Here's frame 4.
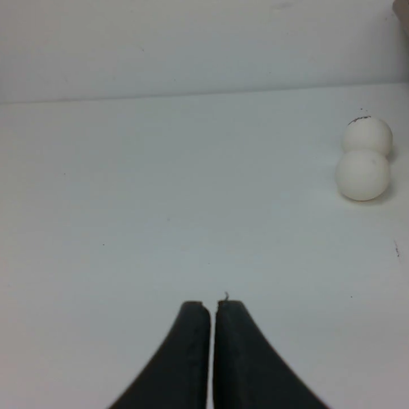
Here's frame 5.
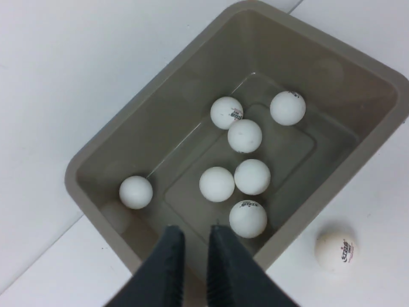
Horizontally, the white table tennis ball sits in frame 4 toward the right.
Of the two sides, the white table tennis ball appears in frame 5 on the right.
